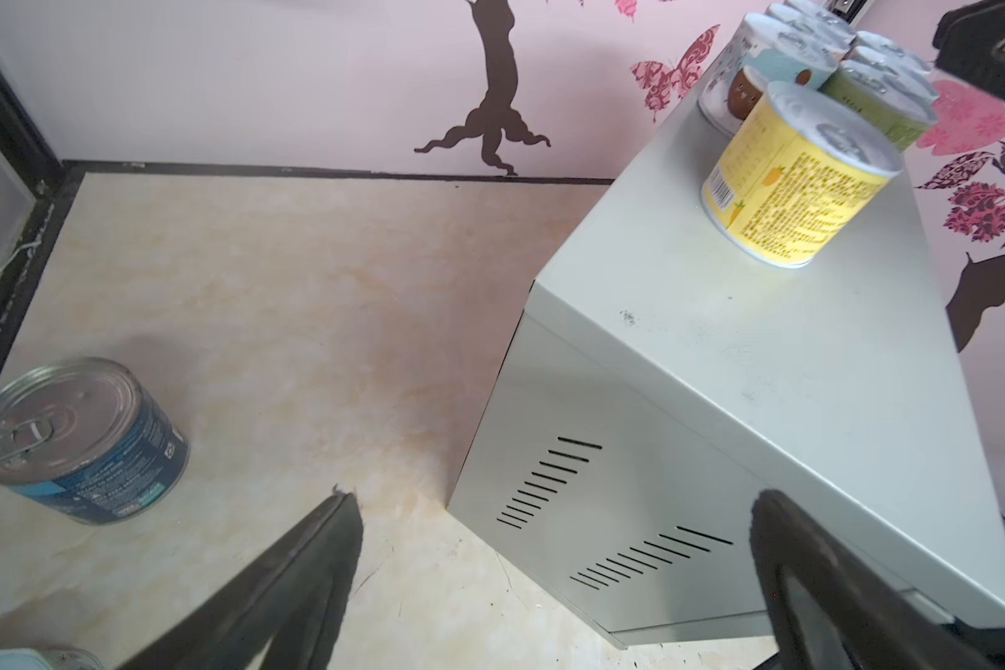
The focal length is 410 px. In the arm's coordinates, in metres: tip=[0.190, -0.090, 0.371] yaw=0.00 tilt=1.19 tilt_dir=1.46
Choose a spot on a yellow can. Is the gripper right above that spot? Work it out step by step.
Yellow can: pixel (780, 204)
Going straight down, the gripper lands at: (437, 629)
Gap right in the image ≈ 0.121 m
Gap up in the image ≈ 0.138 m
Image right, in the arm's axes = (cos(yaw), sin(yaw)) = (cos(0.00), sin(0.00)) = (1.000, 0.000)
Image up, in the arm's axes = (-sin(yaw), cos(yaw)) = (0.000, 1.000)
Move = gap right × image right + gap up × image up = 0.121 × (1.000, 0.000) + 0.138 × (0.000, 1.000) = (0.121, 0.138) m
Goal = tip + move = (0.190, -0.090) + (0.121, 0.138) = (0.311, 0.048) m
Length of the move = √(0.121² + 0.138²) = 0.184 m
Lined up (within 0.02 m)? 0.184 ≥ 0.02, so no
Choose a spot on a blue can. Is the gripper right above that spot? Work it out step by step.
Blue can: pixel (75, 442)
Going straight down, the gripper lands at: (437, 629)
Gap right in the image ≈ -0.266 m
Gap up in the image ≈ 0.090 m
Image right, in the arm's axes = (cos(yaw), sin(yaw)) = (cos(0.00), sin(0.00)) = (1.000, 0.000)
Image up, in the arm's axes = (-sin(yaw), cos(yaw)) = (0.000, 1.000)
Move = gap right × image right + gap up × image up = -0.266 × (1.000, 0.000) + 0.090 × (0.000, 1.000) = (-0.266, 0.090) m
Goal = tip + move = (0.190, -0.090) + (-0.266, 0.090) = (-0.076, 0.000) m
Length of the move = √((-0.266)² + 0.090²) = 0.281 m
Lined up (within 0.02 m)? 0.281 ≥ 0.02, so no
